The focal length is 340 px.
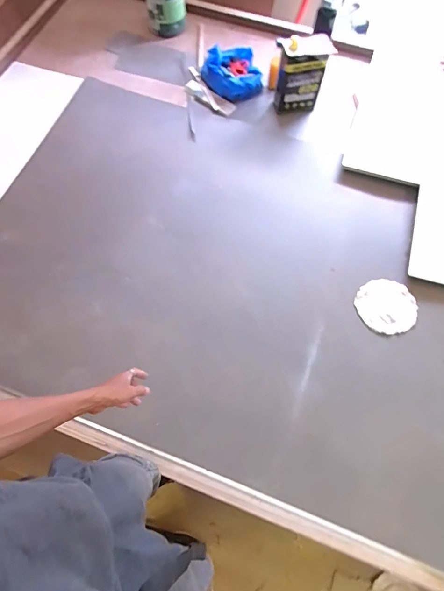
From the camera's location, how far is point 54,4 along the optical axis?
5.884 feet

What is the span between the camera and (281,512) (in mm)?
886

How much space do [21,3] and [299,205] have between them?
65.07 inches

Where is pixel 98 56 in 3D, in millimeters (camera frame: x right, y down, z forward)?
(-619, -1204, 1718)

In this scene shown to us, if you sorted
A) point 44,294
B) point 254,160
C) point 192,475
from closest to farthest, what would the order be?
point 192,475, point 44,294, point 254,160

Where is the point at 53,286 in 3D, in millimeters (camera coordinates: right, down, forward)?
(-570, -29, 1157)

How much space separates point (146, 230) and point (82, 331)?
41.2cm

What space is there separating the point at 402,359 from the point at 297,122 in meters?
1.020

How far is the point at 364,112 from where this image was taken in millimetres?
1380

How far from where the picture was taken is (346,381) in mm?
1036

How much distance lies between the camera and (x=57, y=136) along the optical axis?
1387mm

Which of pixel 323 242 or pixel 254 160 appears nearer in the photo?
pixel 323 242

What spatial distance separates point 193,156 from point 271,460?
1.118 metres

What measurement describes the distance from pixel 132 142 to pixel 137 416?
3.340 feet

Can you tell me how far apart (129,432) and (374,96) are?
62.86 inches

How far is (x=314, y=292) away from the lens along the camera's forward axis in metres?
1.143

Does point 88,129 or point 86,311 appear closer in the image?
point 86,311

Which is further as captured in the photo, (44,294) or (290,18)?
(290,18)

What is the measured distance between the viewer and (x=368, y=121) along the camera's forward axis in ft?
4.482

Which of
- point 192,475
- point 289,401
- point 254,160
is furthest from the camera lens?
point 254,160

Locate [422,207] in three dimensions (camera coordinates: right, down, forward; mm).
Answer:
(691, -302, 1176)

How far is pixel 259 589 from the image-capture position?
3.739ft

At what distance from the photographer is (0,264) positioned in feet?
3.956
